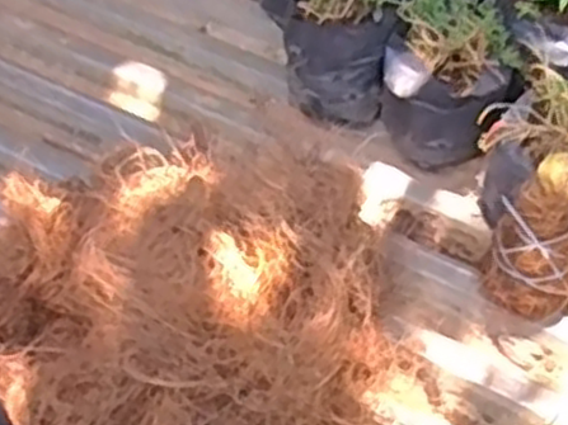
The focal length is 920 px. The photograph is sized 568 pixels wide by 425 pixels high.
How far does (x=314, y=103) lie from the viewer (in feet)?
3.320

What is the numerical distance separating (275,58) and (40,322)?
1.619ft

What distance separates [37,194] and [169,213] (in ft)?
0.575

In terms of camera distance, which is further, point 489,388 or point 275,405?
point 489,388

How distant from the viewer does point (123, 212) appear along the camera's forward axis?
2.485 ft

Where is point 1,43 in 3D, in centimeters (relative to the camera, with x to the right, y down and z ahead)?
(-35.0, -20.9, 116.9)

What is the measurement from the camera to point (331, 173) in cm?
84.6

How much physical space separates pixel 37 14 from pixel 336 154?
0.435 metres

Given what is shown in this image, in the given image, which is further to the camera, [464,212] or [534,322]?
[464,212]

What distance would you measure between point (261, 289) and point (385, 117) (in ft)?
1.083

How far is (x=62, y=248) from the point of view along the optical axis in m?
0.808

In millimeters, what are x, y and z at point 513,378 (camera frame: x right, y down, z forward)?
(208, 150, 821)

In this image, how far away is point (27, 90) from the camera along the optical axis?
1082mm

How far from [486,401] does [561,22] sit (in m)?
0.400

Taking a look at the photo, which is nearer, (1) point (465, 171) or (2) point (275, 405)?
(2) point (275, 405)

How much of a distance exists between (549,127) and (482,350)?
22.4cm

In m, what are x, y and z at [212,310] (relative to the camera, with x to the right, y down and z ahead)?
(-0.055, 0.076, 0.709)

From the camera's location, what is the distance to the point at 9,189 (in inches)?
33.65

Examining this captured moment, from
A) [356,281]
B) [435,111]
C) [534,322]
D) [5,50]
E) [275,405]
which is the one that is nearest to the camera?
[275,405]

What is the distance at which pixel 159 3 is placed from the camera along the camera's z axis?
120.6 cm

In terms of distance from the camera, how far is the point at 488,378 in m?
0.830

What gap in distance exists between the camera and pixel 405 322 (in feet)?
2.903

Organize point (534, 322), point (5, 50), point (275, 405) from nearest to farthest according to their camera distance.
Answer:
point (275, 405)
point (534, 322)
point (5, 50)
